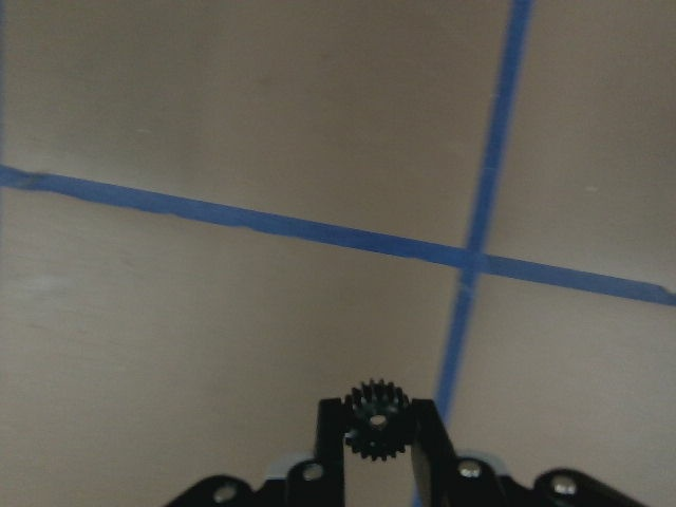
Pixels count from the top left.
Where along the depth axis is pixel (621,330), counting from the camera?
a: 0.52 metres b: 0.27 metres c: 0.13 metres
b
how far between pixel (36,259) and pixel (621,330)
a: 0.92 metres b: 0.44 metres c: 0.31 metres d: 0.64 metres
c
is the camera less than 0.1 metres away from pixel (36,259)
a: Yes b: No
b
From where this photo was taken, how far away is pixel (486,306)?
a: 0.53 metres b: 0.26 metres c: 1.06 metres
b
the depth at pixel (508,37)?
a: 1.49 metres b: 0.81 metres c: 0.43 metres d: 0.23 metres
d
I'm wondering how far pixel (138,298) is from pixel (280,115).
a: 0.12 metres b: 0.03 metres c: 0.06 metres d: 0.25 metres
a
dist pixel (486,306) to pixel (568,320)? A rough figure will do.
0.05 metres
